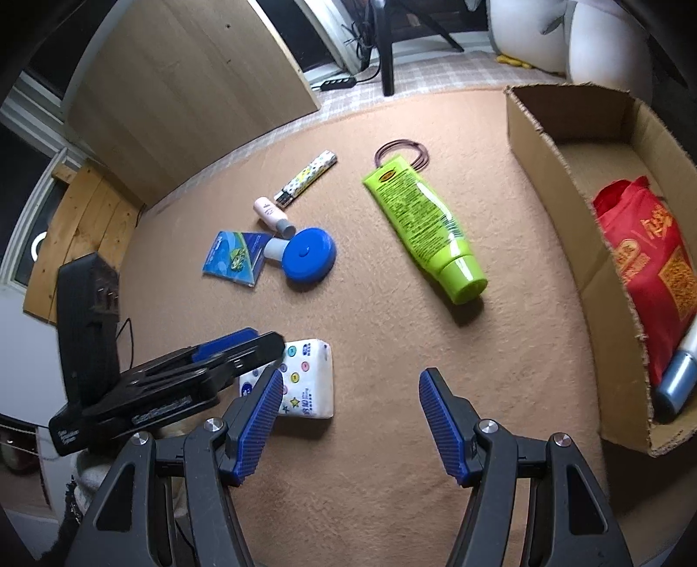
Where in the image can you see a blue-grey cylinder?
(680, 375)

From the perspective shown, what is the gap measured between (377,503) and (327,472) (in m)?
0.04

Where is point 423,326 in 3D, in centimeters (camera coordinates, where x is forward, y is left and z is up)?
(17.9, -5.0, -1.7)

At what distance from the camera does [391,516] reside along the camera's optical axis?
0.14 metres

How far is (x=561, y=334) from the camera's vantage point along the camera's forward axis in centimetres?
13.5

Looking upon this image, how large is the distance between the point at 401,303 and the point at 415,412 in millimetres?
77

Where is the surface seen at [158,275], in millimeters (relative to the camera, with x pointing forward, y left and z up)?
(382, 333, 47)

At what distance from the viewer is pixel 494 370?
14.9 centimetres

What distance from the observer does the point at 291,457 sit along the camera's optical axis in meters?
0.19

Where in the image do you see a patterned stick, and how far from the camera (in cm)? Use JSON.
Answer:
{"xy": [306, 177], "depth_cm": 26.5}

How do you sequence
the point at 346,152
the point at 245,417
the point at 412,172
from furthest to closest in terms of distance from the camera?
the point at 346,152
the point at 412,172
the point at 245,417

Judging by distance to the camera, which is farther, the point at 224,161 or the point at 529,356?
the point at 224,161

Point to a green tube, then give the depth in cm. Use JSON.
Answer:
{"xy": [424, 226], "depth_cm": 18.7}

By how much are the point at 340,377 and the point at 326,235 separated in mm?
116

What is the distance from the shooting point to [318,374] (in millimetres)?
174

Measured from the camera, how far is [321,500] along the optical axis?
166 mm

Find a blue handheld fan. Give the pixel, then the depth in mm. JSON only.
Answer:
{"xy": [305, 257], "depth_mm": 223}

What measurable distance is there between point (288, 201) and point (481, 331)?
0.23 metres

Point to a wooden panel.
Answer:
(182, 87)

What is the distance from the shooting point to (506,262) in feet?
0.54

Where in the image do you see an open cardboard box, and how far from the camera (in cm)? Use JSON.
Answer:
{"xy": [549, 145], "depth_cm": 10.8}

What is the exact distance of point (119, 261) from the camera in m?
0.54

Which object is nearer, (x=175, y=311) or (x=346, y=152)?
(x=346, y=152)
